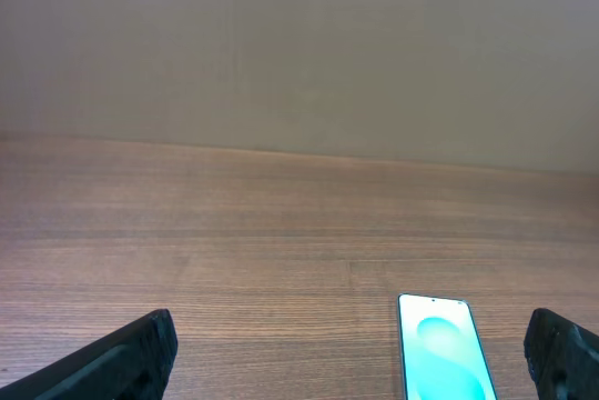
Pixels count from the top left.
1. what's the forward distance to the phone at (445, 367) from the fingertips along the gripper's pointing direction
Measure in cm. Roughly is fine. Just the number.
13
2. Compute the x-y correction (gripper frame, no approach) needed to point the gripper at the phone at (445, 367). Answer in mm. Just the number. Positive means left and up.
-74, -172
